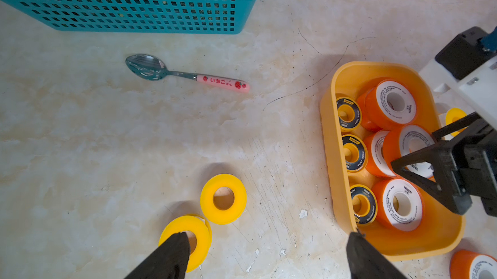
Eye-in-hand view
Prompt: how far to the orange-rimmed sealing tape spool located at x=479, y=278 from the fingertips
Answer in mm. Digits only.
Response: 380

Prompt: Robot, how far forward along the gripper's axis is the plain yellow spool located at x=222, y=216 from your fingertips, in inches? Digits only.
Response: 4.0

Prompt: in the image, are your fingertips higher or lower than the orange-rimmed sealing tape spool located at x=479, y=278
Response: higher

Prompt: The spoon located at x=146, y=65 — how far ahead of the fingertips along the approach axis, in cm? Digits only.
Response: 22.2

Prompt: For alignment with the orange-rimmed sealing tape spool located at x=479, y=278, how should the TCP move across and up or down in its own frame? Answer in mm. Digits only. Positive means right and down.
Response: (308, 202)

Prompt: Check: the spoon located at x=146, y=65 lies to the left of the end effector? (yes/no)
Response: yes

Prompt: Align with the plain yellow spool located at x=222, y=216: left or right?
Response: left

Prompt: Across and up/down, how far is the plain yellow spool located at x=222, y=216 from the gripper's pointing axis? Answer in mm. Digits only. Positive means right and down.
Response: (-49, 97)

